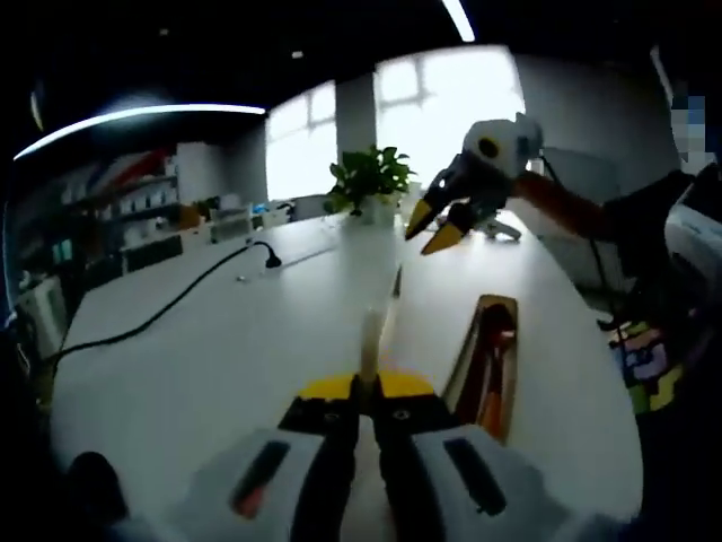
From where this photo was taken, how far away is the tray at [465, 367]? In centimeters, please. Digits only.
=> 18.0
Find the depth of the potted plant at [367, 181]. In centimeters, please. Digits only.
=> 99.4
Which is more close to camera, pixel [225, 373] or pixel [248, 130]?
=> pixel [225, 373]
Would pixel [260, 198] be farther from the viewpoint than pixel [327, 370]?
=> Yes.
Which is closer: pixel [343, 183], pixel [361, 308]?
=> pixel [361, 308]
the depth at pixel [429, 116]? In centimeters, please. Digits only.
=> 219.1
